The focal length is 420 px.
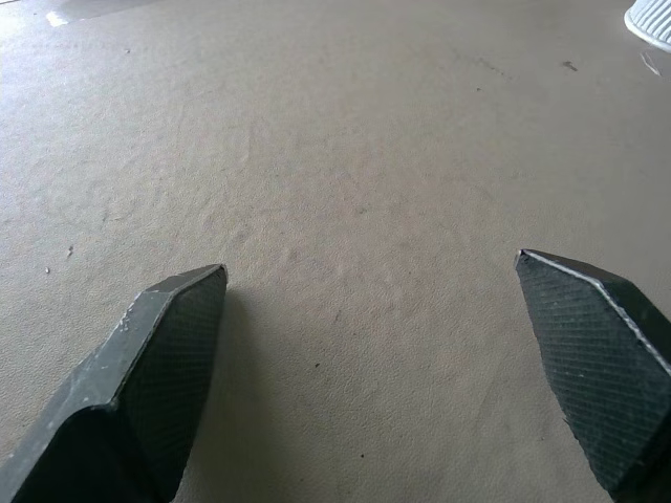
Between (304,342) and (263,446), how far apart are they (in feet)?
0.08

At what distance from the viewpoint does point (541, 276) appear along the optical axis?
0.09 meters

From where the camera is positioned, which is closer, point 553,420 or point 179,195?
point 553,420

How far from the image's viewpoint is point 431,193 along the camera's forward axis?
0.13 m

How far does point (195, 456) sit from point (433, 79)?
0.16 metres

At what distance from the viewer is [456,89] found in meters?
0.17

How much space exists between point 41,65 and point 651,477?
0.22 m

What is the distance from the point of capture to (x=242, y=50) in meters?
0.17

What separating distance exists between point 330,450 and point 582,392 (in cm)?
5.0

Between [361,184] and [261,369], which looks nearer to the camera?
[261,369]

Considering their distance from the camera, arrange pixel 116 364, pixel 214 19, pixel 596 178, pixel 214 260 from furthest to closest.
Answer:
pixel 214 19
pixel 596 178
pixel 214 260
pixel 116 364

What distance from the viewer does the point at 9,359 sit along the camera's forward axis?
89 millimetres

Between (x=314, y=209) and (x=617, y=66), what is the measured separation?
168mm

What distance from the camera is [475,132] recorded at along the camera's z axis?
0.15 metres

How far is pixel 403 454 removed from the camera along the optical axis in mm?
84

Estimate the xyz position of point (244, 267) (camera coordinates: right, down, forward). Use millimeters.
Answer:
(-25, 4, 111)

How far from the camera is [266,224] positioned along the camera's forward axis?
4.71 inches

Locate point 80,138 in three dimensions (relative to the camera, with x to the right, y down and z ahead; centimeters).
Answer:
(-8.5, -3.8, 13.5)

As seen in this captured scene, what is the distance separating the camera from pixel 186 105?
150 millimetres

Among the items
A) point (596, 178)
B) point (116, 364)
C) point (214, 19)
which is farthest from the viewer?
point (214, 19)

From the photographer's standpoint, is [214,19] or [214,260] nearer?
[214,260]

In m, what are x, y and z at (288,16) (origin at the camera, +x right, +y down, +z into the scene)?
(-0.023, -0.114, 0.197)

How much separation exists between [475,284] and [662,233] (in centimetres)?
6.3
